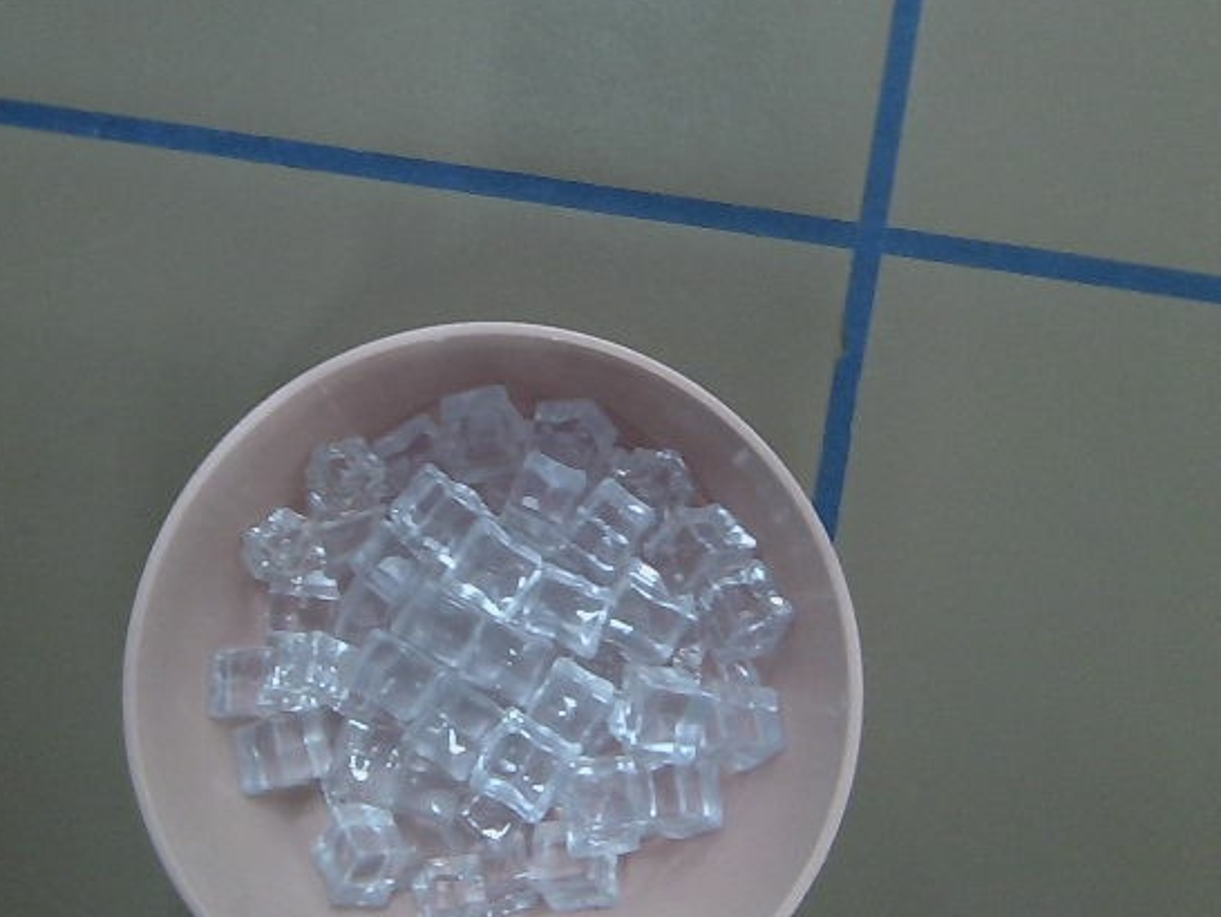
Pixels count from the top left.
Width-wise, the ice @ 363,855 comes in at three centimetres.
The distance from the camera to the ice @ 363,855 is thirty-three centimetres.
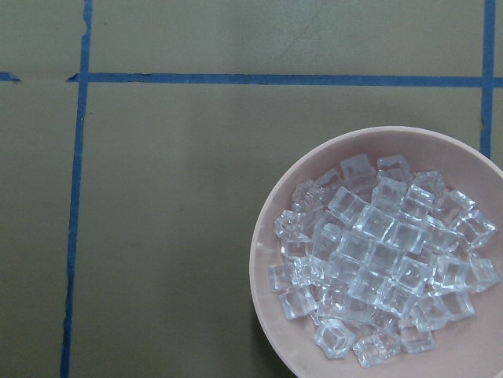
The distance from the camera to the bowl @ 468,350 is twenty-eight centimetres.
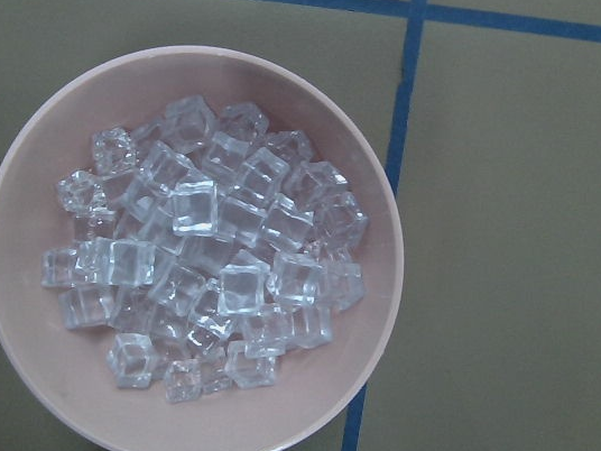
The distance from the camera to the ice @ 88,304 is thirty centimetres.
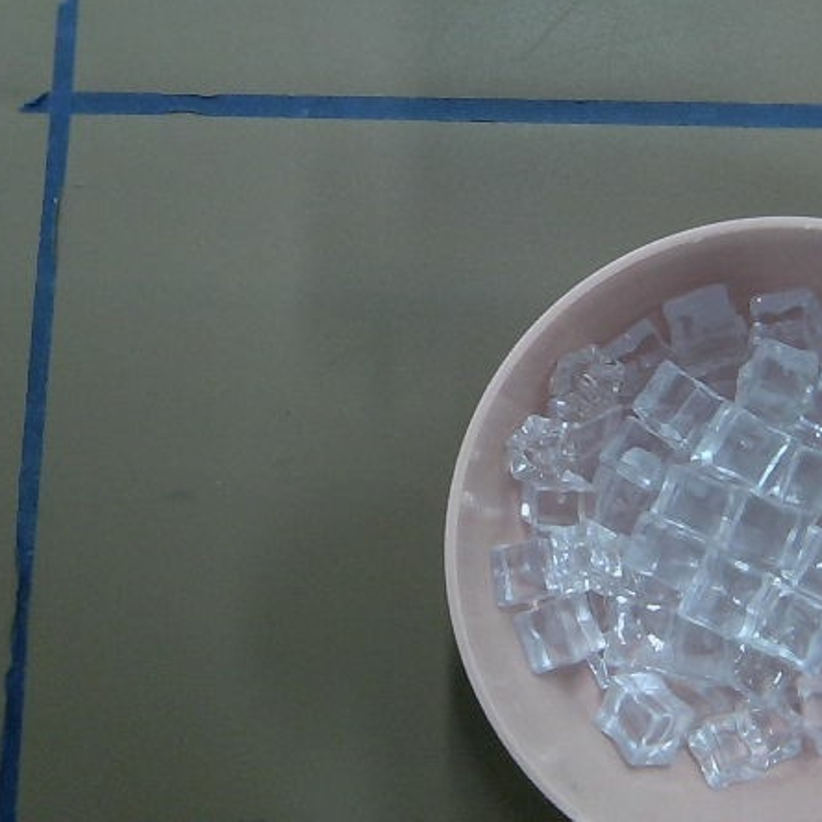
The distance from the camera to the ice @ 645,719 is thirty centimetres.
